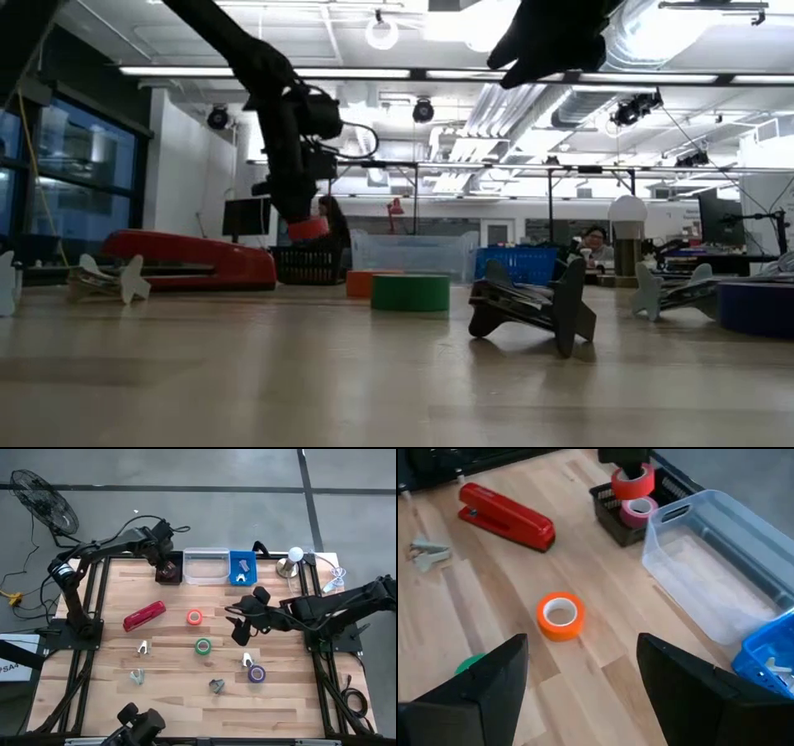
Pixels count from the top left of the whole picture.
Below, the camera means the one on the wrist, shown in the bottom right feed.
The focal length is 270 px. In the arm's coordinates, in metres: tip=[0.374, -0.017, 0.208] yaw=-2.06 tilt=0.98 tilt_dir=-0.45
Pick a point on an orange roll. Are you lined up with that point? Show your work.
Orange roll: pixel (559, 616)
Where the gripper would land if lowered straight down: (582, 733)
Error right in the image ≈ -0.024 m
Error up in the image ≈ 0.146 m
Image right, in the arm's axes = (cos(yaw), sin(yaw)) = (cos(-2.06), sin(-2.06)) = (-0.470, -0.883)
Image up, in the arm's axes = (-sin(yaw), cos(yaw)) = (0.883, -0.470)
Move = error right * image right + error up * image up = -0.024 * (-0.470, -0.883) + 0.146 * (0.883, -0.470) = (0.140, -0.047) m
New position = tip + move = (0.374, -0.017) + (0.140, -0.047) = (0.514, -0.064) m
Distance to move = sqrt(0.140^2 + (-0.047)^2) = 0.148 m
Lined up (within 0.02 m)? 0.148 >= 0.02, so no
